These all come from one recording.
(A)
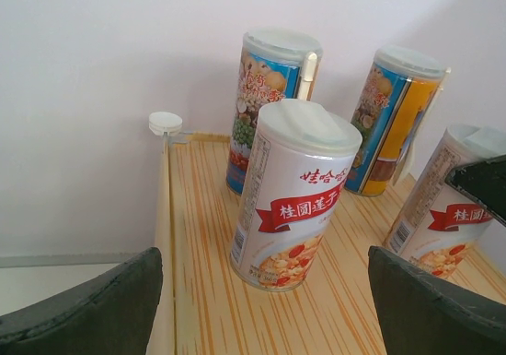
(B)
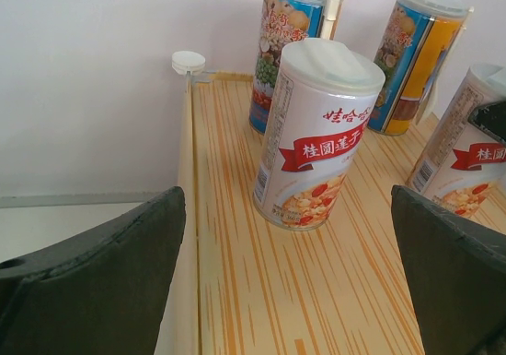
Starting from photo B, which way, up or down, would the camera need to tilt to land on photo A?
up
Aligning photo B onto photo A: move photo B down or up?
down
